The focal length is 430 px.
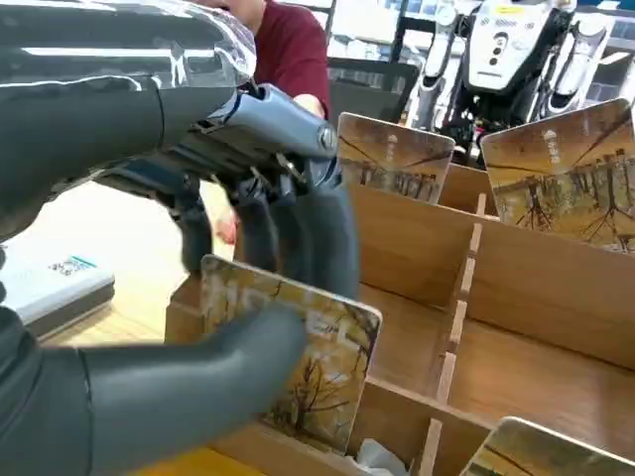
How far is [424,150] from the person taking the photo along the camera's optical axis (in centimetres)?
20.4

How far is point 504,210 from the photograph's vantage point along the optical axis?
0.679 ft

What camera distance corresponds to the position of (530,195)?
199mm

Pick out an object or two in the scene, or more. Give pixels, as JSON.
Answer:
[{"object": "card", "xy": [319, 373]}]

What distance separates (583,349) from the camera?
0.217 m

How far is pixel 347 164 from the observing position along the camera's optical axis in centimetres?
22.5

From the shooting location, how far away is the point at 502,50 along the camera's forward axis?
1.674m

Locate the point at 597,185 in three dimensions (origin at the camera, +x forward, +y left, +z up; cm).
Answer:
(18.7, -12.1, 2.2)

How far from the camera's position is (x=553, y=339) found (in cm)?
22.1

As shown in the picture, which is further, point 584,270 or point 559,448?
point 584,270

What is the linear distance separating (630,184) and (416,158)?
0.090 m

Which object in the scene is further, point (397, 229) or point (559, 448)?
point (397, 229)

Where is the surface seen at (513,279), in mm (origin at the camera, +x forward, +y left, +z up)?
(215, -98, -21)

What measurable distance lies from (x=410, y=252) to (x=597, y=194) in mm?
88

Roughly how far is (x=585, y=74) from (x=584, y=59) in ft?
0.176

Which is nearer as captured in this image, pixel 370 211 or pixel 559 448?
pixel 559 448

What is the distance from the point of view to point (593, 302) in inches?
8.10

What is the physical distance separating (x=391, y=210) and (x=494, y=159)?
5.5 centimetres
